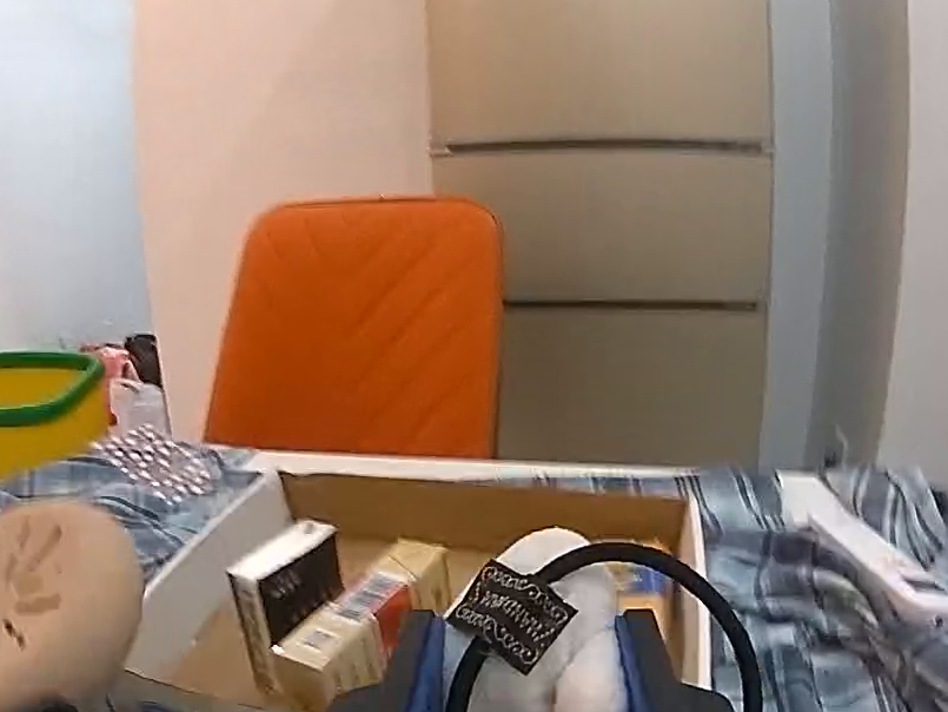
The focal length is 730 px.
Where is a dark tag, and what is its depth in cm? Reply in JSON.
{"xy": [514, 613], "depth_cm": 11.6}
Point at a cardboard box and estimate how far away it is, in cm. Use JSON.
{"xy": [219, 709], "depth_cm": 23.6}
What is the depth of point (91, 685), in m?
0.124
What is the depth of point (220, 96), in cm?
150.5
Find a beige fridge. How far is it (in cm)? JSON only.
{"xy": [598, 38], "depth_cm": 93.9}
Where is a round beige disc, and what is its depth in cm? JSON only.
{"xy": [22, 607], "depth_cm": 12.6}
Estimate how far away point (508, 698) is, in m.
0.115
